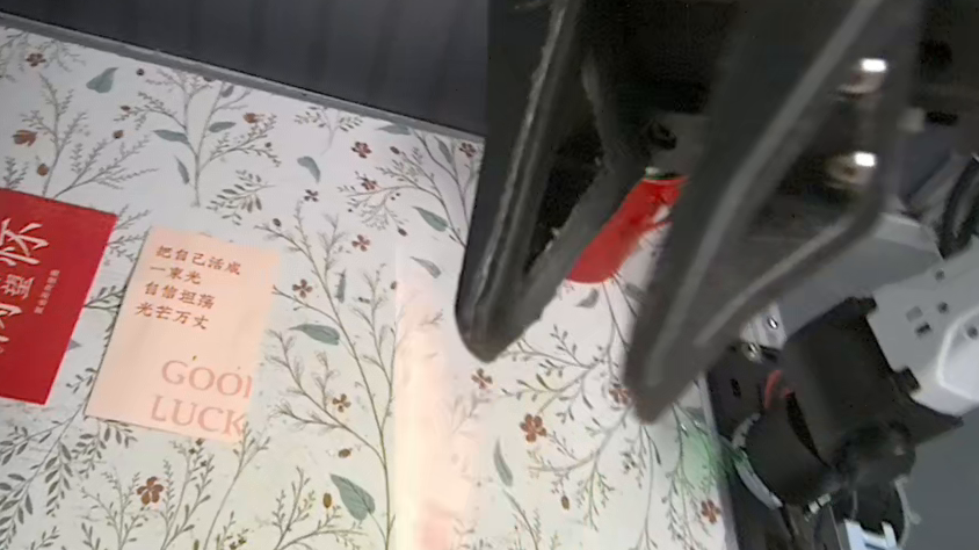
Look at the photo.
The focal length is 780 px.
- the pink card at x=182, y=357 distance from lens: 505 mm.
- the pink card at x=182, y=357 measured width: 95 mm.
